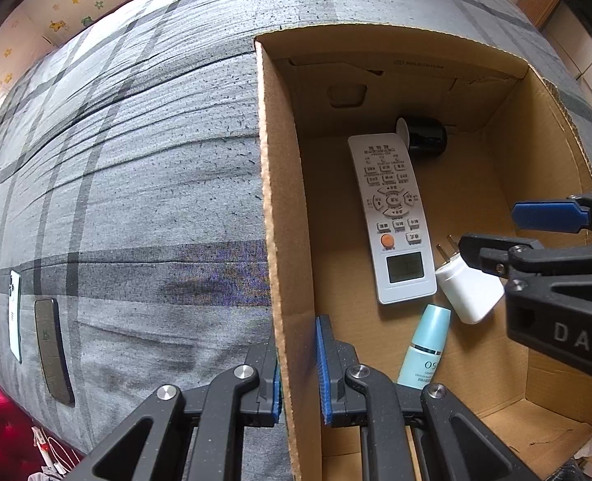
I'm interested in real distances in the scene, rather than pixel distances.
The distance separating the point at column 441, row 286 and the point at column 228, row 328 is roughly 0.168 m.
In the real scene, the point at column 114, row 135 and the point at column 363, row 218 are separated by 0.334 m, point to point.
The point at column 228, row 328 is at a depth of 0.187 m.
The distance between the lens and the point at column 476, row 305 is 0.143 m.
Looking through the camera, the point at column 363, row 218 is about 0.193 m away.
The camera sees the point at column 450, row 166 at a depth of 0.195 m.
